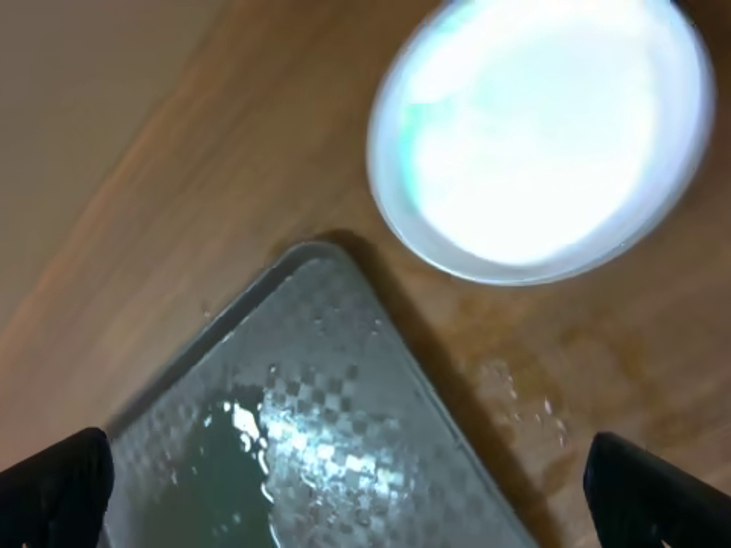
Prompt: The surface at (84,178) closer than the surface at (652,174)?
Response: no

Prompt: Does the surface at (52,171) sit beyond the 13 in mark from the camera?
Response: yes

Prompt: From this vantage point, how far off is the surface at (239,43) in inches? No need to be exact. Digits only.
Response: 17

Prompt: Tell me if the surface at (73,96) is nearer to the camera than 23 in.
Response: yes

